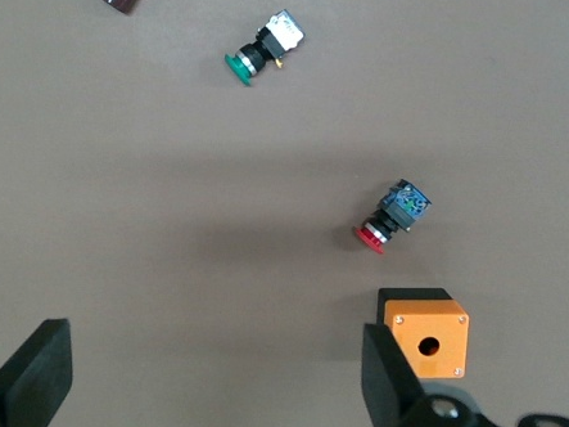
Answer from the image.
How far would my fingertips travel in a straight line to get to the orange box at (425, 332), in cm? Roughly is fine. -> 40
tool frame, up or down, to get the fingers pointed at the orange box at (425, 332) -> down
